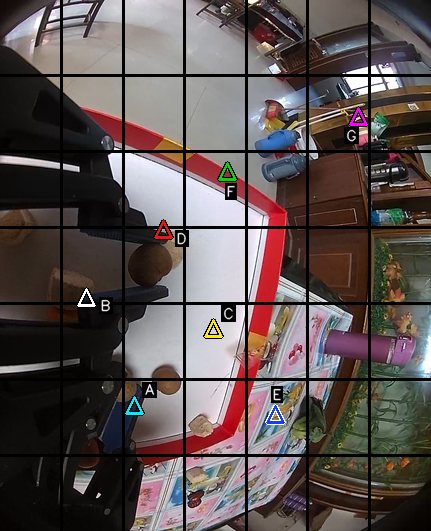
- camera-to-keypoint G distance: 1004 millimetres
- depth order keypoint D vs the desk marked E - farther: The desk marked E
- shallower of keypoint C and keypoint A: Keypoint A
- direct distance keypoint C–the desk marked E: 260 millimetres
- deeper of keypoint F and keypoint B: Keypoint F
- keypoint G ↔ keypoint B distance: 1966 millimetres
